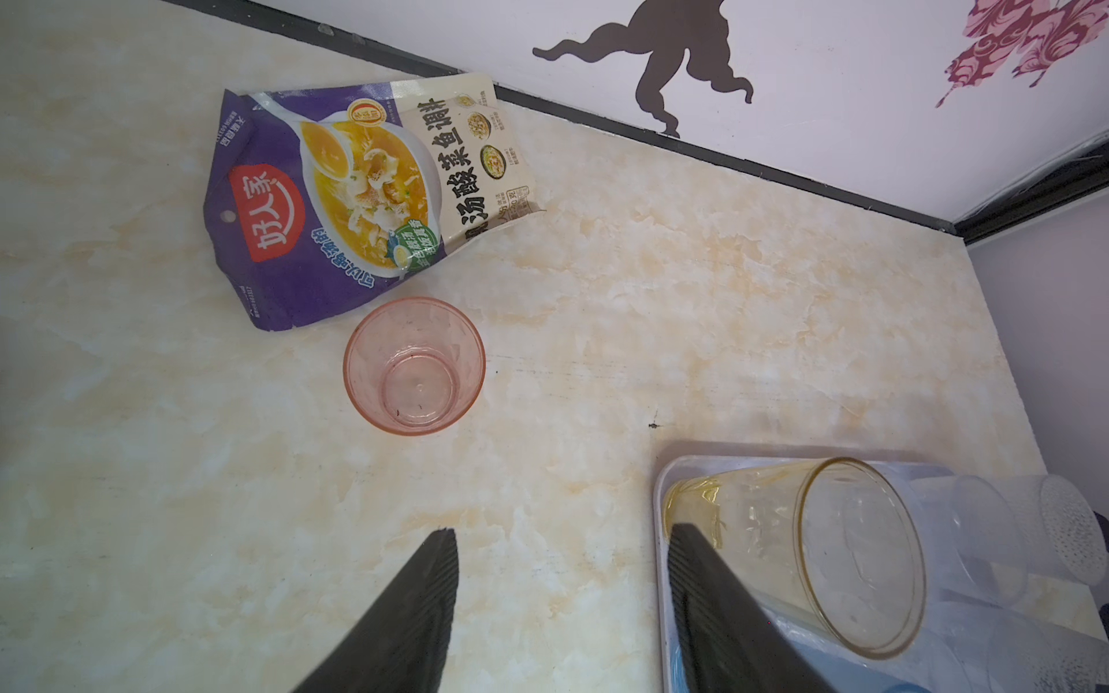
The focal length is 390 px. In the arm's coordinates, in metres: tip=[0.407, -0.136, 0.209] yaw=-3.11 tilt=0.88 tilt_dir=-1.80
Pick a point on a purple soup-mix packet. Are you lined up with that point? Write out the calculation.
Purple soup-mix packet: at (360, 179)
Going straight down, the gripper lands at: (472, 514)
Gap right in the picture ≈ -0.105 m
Gap up in the picture ≈ 0.226 m
Picture right, in the arm's axes = (cos(yaw), sin(yaw)) = (cos(-3.11), sin(-3.11)) = (-1.000, -0.032)
Picture up, in the arm's axes = (-sin(yaw), cos(yaw)) = (0.032, -1.000)
Move = gap right * picture right + gap up * picture up = -0.105 * (-1.000, -0.032) + 0.226 * (0.032, -1.000) = (0.112, -0.223) m
New position = tip + move = (0.407, -0.136) + (0.112, -0.223) = (0.519, -0.359) m
Length of the move = sqrt(0.112^2 + (-0.223)^2) = 0.250 m
Lined up (within 0.02 m)? 0.250 >= 0.02, so no
